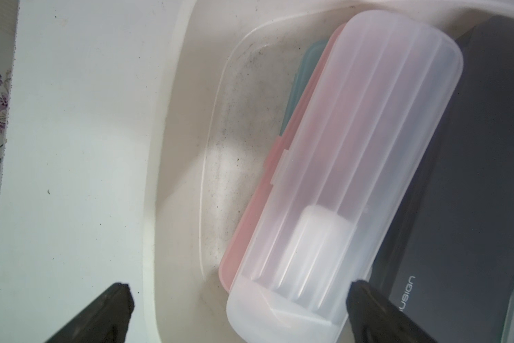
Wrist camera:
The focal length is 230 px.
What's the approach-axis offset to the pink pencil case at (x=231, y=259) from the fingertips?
About 0.056 meters
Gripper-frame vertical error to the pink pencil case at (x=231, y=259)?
Down 0.046 meters
